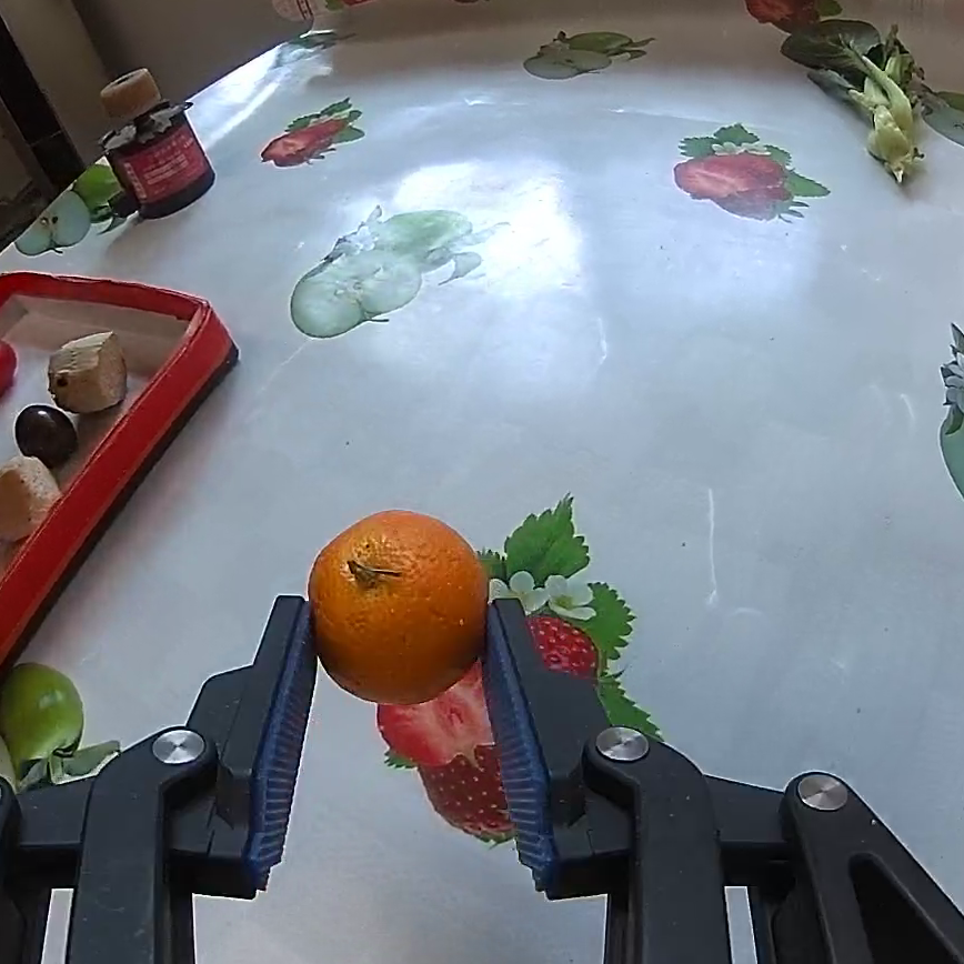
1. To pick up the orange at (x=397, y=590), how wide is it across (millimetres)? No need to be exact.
The span of the orange at (x=397, y=590) from edge to edge is 30 mm.
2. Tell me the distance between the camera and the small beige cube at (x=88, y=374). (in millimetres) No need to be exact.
Measured from the camera, the small beige cube at (x=88, y=374) is 257 mm away.
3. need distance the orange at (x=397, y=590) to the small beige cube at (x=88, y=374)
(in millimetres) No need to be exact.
The orange at (x=397, y=590) and the small beige cube at (x=88, y=374) are 199 mm apart.
